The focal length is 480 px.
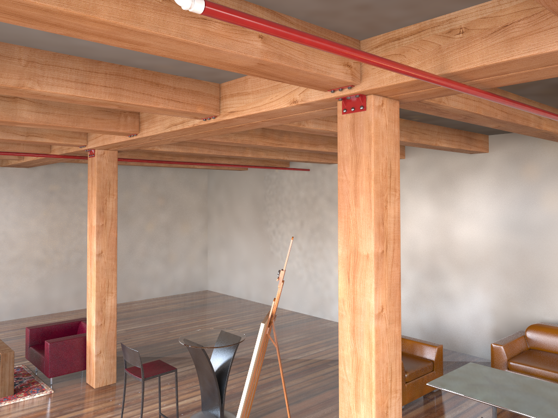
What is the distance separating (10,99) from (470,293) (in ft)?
22.0

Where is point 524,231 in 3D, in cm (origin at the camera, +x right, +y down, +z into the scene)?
(352, 64, 692)

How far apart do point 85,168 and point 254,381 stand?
8.41 meters

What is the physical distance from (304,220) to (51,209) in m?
5.41

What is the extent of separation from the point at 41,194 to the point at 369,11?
9.50 metres

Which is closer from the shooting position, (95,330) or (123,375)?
(95,330)

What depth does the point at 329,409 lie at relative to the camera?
5576 millimetres

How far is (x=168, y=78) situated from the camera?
145 inches

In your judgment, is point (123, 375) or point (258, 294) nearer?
point (123, 375)

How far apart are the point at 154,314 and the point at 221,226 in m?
3.07

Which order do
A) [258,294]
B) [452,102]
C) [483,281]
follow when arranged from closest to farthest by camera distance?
[452,102] → [483,281] → [258,294]

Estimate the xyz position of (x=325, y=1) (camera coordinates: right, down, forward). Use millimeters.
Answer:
(226, -899, 2339)

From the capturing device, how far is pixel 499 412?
5.47 meters

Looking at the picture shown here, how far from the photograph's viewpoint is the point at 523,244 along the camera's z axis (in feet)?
22.7

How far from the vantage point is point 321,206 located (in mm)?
9860

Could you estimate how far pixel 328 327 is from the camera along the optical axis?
9.08 metres

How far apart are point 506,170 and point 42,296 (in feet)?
30.2

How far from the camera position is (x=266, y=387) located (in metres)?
6.21

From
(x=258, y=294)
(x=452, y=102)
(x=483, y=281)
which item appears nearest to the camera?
(x=452, y=102)

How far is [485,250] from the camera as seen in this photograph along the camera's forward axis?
24.1ft

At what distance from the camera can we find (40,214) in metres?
10.2

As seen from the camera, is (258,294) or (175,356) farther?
(258,294)

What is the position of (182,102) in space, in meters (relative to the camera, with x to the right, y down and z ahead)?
(-0.75, -0.66, 3.76)
